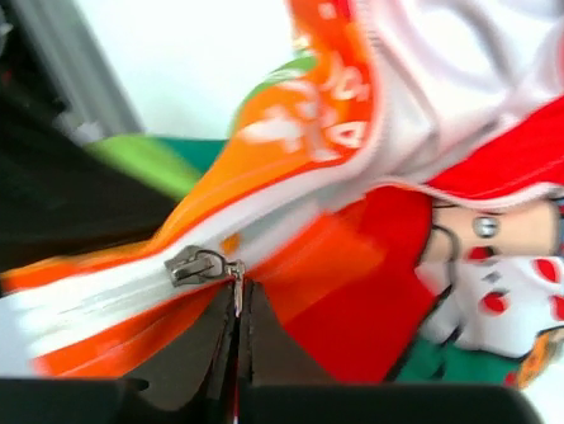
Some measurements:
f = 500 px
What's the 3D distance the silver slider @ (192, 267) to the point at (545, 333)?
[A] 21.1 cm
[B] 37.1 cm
A

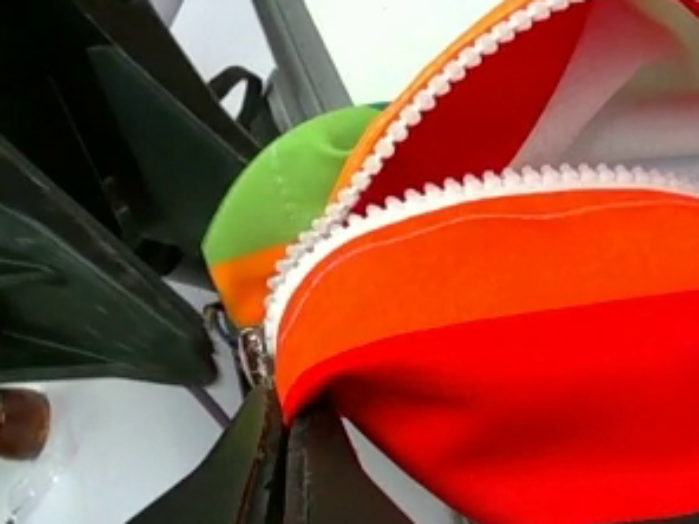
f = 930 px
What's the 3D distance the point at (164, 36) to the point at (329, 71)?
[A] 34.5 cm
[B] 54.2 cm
A

